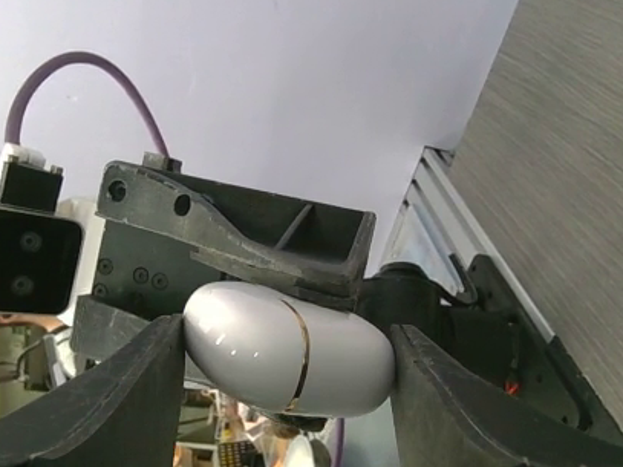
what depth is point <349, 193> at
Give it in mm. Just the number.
746
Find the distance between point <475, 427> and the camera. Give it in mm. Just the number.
80
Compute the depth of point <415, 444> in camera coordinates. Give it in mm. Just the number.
114
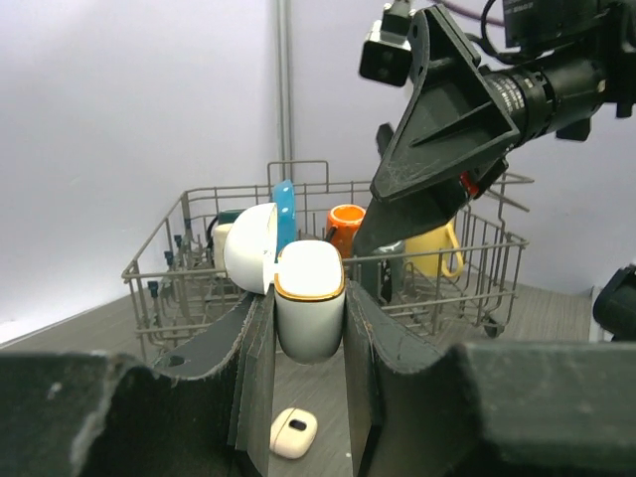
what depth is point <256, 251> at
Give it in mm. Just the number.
119
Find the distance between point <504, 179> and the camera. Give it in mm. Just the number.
719
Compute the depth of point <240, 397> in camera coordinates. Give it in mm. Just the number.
70
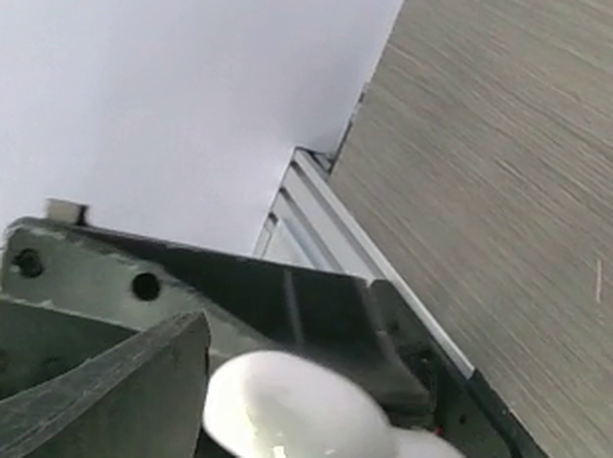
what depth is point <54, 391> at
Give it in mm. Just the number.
109
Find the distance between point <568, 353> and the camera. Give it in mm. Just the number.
421
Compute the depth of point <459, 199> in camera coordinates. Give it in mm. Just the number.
531
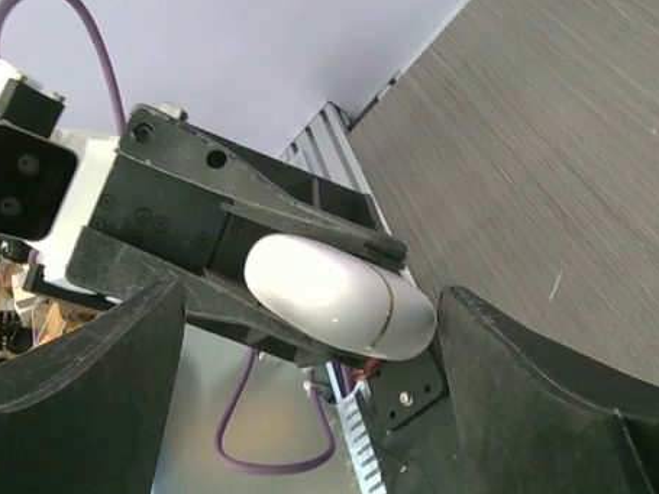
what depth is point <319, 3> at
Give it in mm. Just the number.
623
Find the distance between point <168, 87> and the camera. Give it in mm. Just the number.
658
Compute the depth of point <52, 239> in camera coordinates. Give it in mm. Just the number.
223
